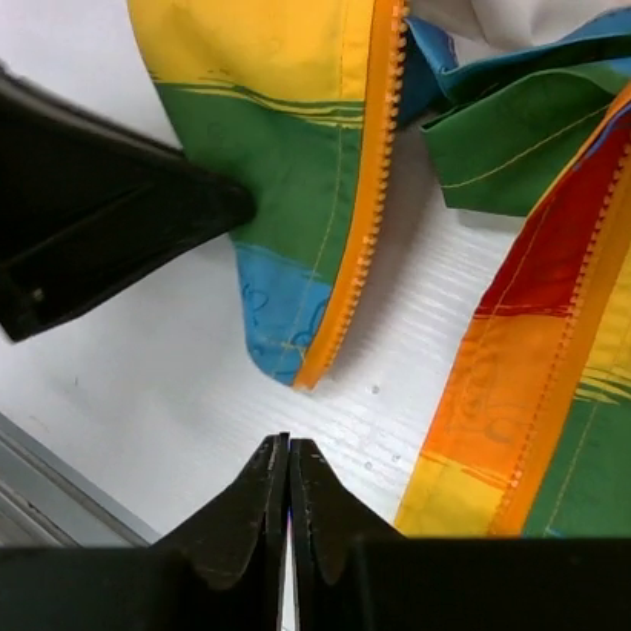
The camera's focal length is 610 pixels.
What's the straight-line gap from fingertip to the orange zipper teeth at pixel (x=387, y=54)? About 0.103 m.
